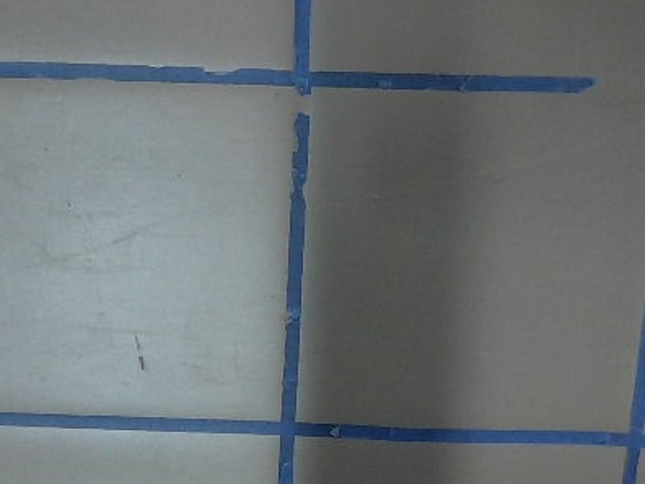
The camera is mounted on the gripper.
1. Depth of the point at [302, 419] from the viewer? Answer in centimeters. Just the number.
53
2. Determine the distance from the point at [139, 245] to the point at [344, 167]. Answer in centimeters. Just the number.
15
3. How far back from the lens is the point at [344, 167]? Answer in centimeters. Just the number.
50
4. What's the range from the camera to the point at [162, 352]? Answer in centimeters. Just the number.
52
